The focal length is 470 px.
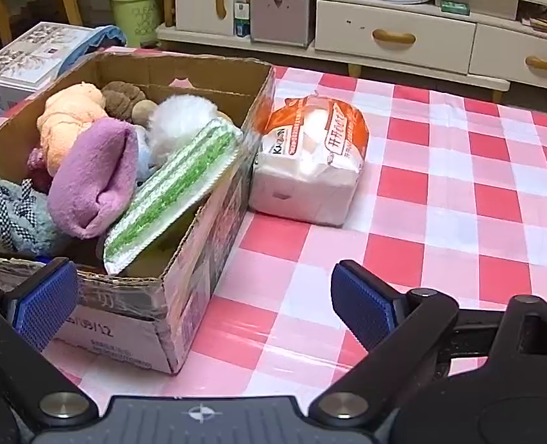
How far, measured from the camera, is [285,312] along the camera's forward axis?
1.151 ft

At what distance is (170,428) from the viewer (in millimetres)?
58

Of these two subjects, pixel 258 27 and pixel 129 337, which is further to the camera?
pixel 258 27

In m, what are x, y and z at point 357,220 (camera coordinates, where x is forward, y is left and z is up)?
(0.426, -0.074, 0.000)

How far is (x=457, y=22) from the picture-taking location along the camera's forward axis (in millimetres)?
1287

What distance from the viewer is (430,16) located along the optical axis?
1300 millimetres

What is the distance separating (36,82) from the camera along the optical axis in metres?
0.654

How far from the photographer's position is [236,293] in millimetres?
365

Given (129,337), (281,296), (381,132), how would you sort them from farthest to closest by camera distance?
(381,132) → (281,296) → (129,337)

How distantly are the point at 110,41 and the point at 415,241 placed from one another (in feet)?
2.059

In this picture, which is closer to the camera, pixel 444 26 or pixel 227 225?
pixel 227 225

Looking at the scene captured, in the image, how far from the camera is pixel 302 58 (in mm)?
1567

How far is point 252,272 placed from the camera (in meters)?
0.379

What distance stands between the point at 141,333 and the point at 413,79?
4.659ft

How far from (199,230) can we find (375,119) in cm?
34.1

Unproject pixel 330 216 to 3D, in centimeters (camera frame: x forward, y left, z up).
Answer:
(40.9, -4.8, 0.4)

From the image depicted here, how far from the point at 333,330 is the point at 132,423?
29.4cm

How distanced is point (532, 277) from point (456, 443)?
1.233ft

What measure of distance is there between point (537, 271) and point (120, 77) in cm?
46.2

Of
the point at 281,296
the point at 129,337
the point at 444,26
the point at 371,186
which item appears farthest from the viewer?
the point at 444,26

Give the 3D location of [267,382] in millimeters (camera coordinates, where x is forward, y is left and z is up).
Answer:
(309, 1, -105)

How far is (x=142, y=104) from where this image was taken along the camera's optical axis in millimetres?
458
